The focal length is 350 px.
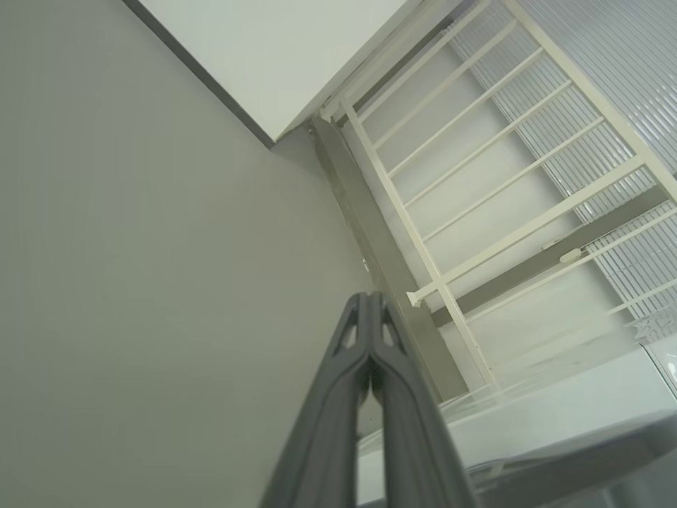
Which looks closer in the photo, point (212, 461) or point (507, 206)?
point (212, 461)

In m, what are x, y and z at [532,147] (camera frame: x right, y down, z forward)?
(0.586, -0.323, 0.999)

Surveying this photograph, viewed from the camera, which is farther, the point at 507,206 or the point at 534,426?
the point at 507,206

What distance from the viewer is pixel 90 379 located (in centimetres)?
54.9

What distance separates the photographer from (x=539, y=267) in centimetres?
98.4

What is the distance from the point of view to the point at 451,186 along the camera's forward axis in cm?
115.6

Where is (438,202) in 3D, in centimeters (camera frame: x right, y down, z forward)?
(35.1, -18.0, 117.8)

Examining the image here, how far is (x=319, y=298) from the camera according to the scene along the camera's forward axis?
1.026 meters

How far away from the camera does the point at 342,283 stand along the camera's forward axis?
114.4 centimetres

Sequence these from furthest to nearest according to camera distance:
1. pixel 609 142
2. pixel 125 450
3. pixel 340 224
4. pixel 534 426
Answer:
pixel 340 224 → pixel 609 142 → pixel 125 450 → pixel 534 426

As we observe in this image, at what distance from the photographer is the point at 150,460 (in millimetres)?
544

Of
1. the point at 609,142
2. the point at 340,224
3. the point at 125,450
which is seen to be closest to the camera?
the point at 125,450

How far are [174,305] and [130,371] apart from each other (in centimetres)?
15.2

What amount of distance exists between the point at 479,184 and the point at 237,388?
0.918 meters

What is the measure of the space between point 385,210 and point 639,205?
2.739 feet

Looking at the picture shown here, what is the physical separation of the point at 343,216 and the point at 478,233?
53.8 cm

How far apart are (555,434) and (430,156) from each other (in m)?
1.049

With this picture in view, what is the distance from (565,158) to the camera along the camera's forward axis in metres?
0.940

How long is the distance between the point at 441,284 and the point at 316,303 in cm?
42.9

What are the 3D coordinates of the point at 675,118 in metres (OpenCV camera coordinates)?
(0.869, -0.356, 0.797)

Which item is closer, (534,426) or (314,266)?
(534,426)

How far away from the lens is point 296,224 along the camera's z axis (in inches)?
44.47

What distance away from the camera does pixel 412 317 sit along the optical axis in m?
1.138
